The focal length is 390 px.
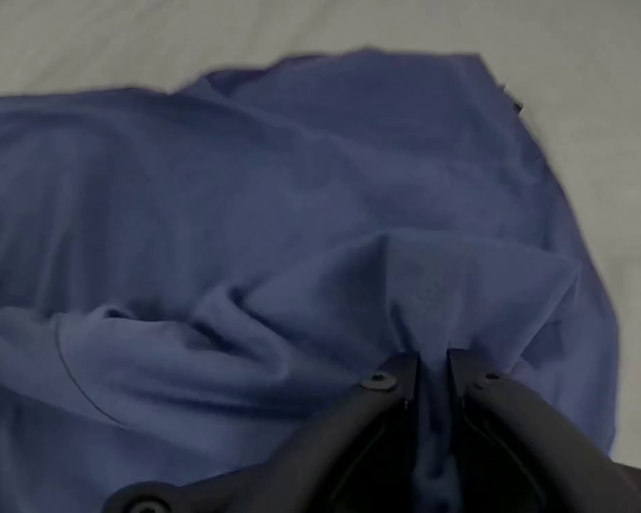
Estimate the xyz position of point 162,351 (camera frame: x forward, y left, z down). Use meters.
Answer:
(0.152, 0.065, 0.039)

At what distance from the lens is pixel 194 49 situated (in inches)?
12.76

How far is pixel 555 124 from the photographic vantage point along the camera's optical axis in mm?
238

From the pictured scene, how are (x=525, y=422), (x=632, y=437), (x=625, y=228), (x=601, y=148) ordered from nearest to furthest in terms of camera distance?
(x=525, y=422) < (x=632, y=437) < (x=625, y=228) < (x=601, y=148)

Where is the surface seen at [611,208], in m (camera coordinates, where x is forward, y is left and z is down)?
(0.192, -0.177, -0.024)

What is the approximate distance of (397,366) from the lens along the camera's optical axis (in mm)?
102

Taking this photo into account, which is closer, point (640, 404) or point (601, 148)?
point (640, 404)

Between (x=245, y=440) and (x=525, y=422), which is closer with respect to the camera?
(x=525, y=422)

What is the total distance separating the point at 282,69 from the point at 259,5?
210 mm

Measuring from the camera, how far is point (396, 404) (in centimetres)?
8.3

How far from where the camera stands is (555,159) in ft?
0.72

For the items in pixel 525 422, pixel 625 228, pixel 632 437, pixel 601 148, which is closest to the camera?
pixel 525 422

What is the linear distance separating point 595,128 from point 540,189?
0.394ft

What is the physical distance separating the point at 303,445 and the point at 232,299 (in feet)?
0.34

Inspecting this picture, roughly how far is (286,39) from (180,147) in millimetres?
177

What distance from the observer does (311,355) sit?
153 millimetres

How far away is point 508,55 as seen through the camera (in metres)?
0.30

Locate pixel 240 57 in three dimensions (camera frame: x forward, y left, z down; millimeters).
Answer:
(308, 78, -165)

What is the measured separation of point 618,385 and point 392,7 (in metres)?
0.41

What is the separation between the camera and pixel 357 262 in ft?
0.52

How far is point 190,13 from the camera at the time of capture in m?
0.38

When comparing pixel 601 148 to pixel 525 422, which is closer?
pixel 525 422

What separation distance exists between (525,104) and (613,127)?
0.257 ft
